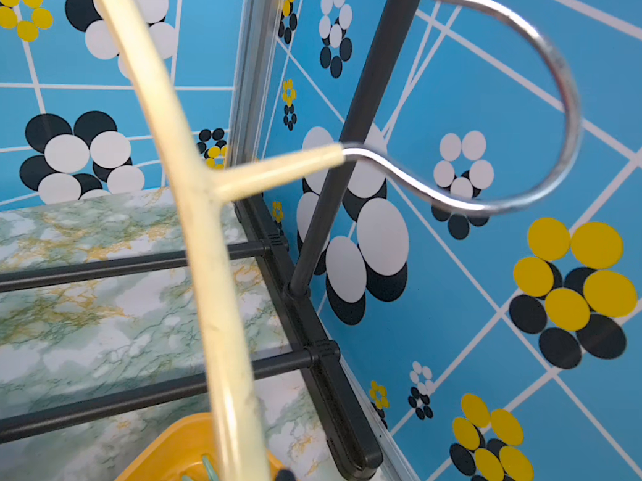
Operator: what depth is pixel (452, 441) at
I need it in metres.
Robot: around 0.425 m
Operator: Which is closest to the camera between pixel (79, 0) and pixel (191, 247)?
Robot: pixel (191, 247)
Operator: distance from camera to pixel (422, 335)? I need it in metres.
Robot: around 0.437 m
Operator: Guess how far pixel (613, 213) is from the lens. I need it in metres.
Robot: around 0.290 m
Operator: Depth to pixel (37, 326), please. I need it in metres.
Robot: around 0.401 m
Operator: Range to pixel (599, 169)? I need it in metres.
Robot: around 0.293 m
